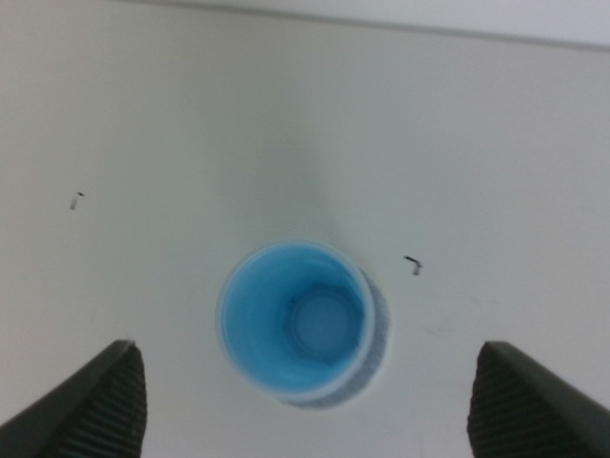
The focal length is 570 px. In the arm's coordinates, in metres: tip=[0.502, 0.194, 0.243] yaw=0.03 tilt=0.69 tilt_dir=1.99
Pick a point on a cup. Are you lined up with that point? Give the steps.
Cup: pixel (296, 319)
Going straight down, the gripper lands at: (408, 389)
Offset right in the image ≈ -0.061 m
Offset up in the image ≈ 0.039 m
Image right, in the arm's axes = (cos(yaw), sin(yaw)) = (cos(0.03), sin(0.03)) = (1.000, 0.030)
Image up, in the arm's axes = (-sin(yaw), cos(yaw)) = (-0.030, 1.000)
Move = offset right × image right + offset up × image up = -0.061 × (1.000, 0.030) + 0.039 × (-0.030, 1.000) = (-0.062, 0.037) m
New position = tip + move = (0.502, 0.194) + (-0.062, 0.037) = (0.440, 0.231) m
Distance to move = √((-0.062)² + 0.037²) = 0.072 m
Lined up (within 0.02 m)? 0.072 ≥ 0.02, so no
